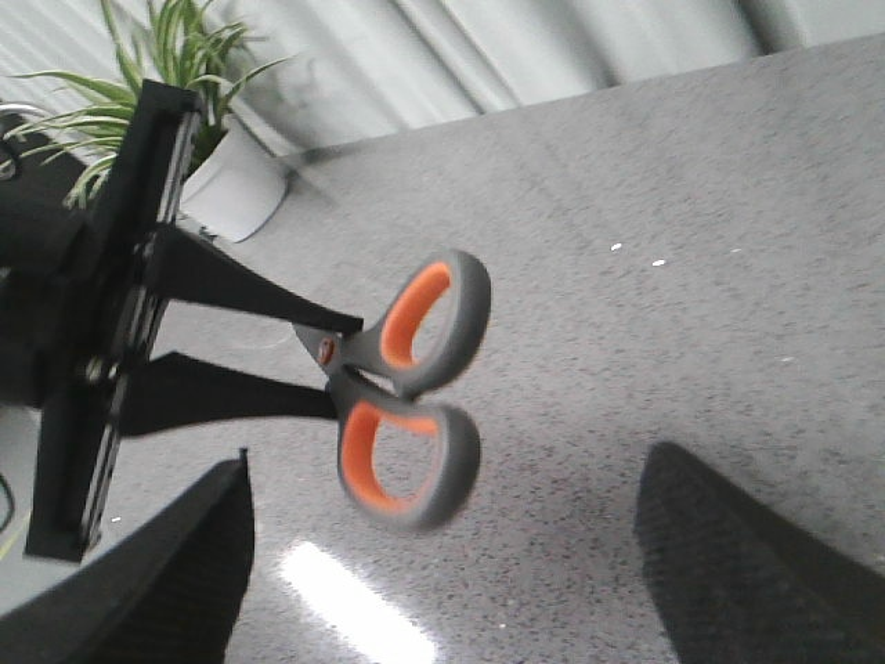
- the scissors at 408,389 offset left or right of the fingertips: Left by 11 millimetres
- the scissors at 408,389 forward separation from the jaw tips along the gripper's pointing direction: 86 millimetres
